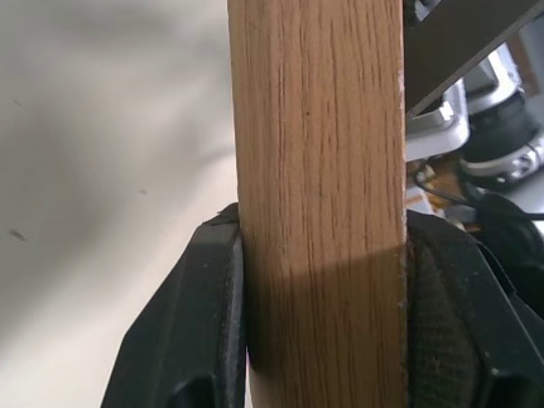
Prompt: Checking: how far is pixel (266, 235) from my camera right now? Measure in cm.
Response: That's 8.0 cm.

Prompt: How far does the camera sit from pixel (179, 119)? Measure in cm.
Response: Pixel (179, 119) sits about 29.5 cm away.

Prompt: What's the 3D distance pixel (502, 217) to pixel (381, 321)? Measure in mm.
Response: That's roughly 339 mm.

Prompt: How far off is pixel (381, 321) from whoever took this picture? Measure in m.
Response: I'd estimate 0.079 m.

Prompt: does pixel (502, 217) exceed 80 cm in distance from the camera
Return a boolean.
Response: False

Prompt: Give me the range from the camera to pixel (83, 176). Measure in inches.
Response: Roughly 8.8 in.

